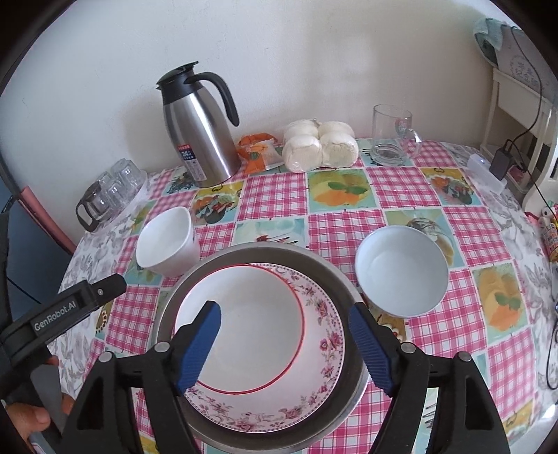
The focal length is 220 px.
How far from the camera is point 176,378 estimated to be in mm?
59

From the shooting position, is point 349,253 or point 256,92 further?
point 256,92

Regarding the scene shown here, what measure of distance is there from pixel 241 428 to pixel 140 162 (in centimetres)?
76.7

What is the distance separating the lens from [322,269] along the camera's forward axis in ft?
0.734

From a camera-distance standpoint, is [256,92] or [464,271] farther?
[256,92]

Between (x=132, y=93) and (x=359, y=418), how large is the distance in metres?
0.826

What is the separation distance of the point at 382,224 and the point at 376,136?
199 millimetres

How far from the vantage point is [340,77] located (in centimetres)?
37.4

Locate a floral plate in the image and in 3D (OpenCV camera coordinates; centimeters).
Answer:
(324, 314), at (4.1, 6.8, 20.5)

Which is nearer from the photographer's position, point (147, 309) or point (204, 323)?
point (204, 323)

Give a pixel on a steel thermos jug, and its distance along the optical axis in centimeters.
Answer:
(198, 139), 36.2 centimeters

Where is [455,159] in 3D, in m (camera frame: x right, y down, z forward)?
(0.421, -0.211, 0.363)

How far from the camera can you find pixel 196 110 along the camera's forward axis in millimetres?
324

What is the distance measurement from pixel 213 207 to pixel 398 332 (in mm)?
376

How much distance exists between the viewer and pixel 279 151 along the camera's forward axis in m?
0.424

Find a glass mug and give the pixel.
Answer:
(390, 136)

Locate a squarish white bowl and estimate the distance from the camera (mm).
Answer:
(167, 240), 357 mm

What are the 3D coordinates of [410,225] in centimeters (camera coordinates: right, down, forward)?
(20.0, -3.3, 29.3)

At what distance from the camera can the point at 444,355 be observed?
17.8 centimetres

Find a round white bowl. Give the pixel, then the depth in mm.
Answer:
(400, 269), 232 mm

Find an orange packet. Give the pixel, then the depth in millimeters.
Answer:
(258, 149), 417 millimeters

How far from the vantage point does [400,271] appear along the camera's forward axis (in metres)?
0.231

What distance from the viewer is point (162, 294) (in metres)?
0.306
